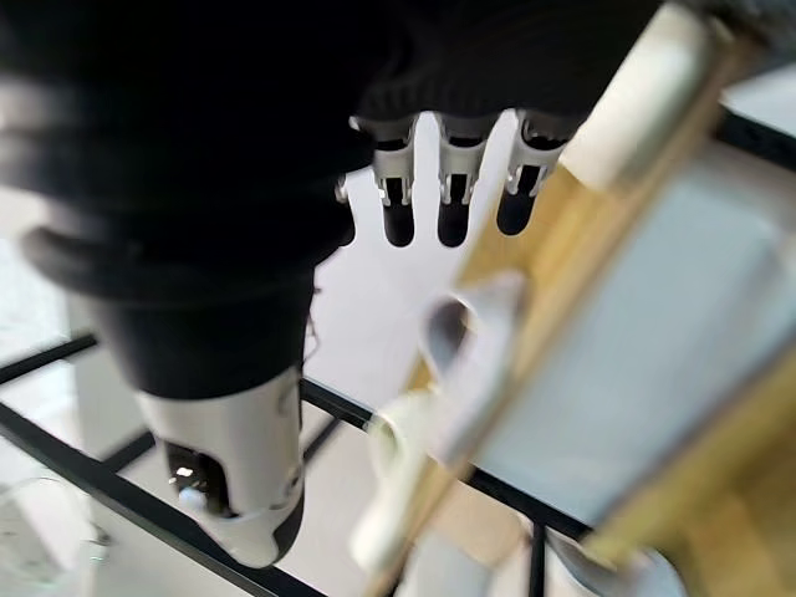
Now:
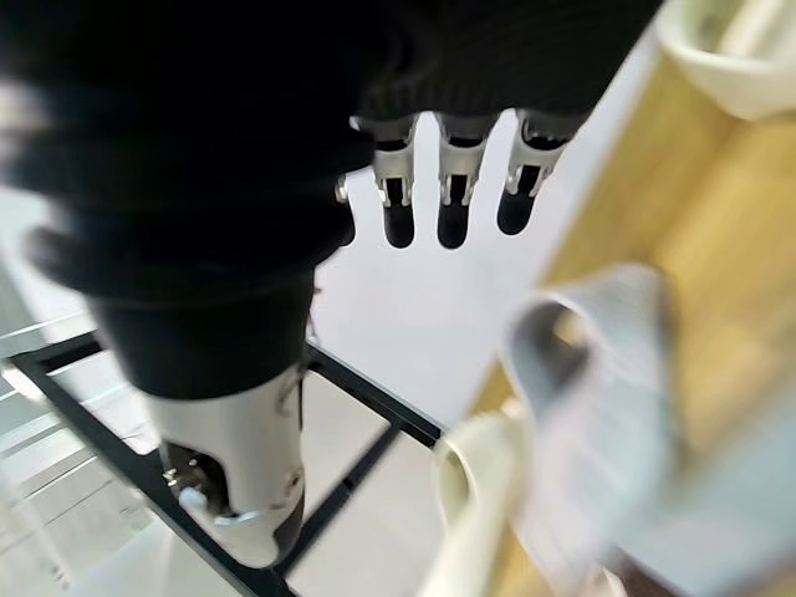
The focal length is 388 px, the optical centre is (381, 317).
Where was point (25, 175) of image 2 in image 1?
on the gripper
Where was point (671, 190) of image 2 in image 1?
[536, 216]
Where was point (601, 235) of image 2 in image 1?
[492, 248]
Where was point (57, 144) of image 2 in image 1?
on the gripper
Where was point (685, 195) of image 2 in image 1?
[546, 219]
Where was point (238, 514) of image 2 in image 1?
on the gripper
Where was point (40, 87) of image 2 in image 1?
on the gripper
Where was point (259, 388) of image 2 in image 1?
on the gripper
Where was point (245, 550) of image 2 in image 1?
on the gripper
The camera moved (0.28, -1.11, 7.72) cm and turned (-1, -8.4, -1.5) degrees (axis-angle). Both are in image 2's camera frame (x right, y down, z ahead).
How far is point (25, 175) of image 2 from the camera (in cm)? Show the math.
Match in image 1: it moves with the camera, so can't triangulate
Estimated depth: about 4.2 cm
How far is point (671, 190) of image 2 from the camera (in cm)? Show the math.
Match in image 1: (536, 216)
Lens distortion: small
Corrected for the turn = (536, 216) rotated by (1, 8.4, 1.5) degrees = (611, 206)
Disparity in x = 611 - 671 = -60 px
Pixels from centre = 611 - 381 = 230 px
Depth = (focal length * move right - pixels from centre * move ahead) / disparity = (388 * 0.28 - 230 * 7.72) / (-60) = (108.64 - 1775.6) / (-60) = -1666.96 / (-60) = 27.8 cm
